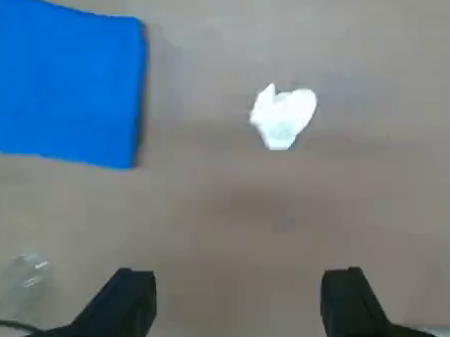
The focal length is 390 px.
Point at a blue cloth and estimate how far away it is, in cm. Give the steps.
Position in the image: (64, 89)
Endpoints: (52, 157), (72, 9)
Apparent span = sqrt((72 - 52)^2 + (157 - 9)^2) = 149 px
Physical span: about 18.3 cm
Distance = focal length * physical span / apparent span = 390 * 18.3 / 149 = 47.9 cm
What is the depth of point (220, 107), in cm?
49.8
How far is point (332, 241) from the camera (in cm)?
53.6
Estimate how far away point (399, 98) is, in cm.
49.9
